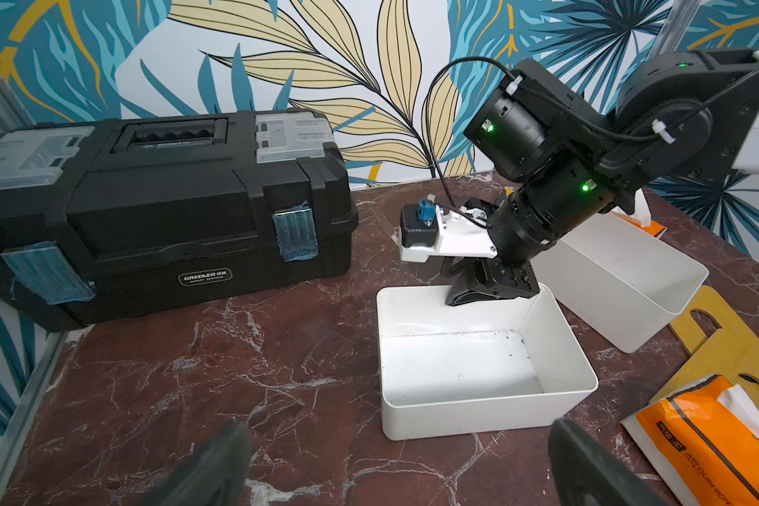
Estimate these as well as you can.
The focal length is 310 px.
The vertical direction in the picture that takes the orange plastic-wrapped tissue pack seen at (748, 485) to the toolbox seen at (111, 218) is up.
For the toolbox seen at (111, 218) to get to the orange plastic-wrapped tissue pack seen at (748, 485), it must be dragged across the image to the right.
